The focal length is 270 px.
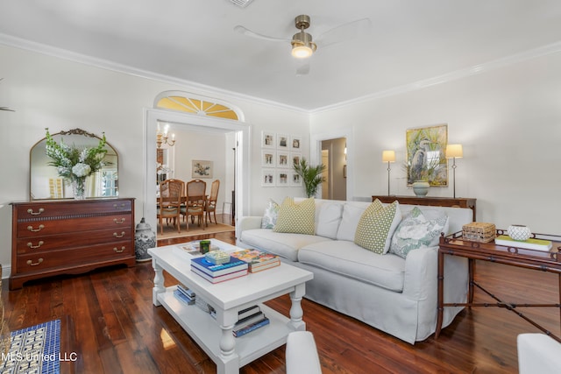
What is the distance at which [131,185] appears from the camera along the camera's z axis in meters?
3.70

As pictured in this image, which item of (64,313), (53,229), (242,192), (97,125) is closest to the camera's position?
(64,313)

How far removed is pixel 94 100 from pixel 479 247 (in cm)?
422

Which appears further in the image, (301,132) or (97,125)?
(301,132)

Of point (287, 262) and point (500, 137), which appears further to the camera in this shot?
point (500, 137)

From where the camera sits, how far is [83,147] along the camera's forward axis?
333 centimetres

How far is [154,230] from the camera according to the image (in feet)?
12.4

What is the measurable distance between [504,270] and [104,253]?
4666mm

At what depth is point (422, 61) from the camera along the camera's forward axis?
3438 millimetres

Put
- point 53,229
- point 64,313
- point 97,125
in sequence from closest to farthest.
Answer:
point 64,313 < point 53,229 < point 97,125

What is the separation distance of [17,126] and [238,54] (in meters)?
2.57

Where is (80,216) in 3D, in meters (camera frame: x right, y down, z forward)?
(-2.20, 0.33, 2.98)

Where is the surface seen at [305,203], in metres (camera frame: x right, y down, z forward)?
(0.29, 0.19, 3.15)

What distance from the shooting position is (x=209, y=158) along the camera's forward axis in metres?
8.46

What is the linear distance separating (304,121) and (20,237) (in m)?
4.83

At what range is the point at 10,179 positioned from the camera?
9.70 ft

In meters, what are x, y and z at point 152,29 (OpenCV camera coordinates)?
(-1.26, -1.56, 2.70)

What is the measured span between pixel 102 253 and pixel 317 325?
2.58 metres

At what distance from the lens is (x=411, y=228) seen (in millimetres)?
2092

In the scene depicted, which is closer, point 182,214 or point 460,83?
point 460,83

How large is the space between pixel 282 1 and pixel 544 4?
7.33 ft

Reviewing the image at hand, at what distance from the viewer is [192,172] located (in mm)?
8125

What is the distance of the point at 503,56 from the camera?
3314 millimetres
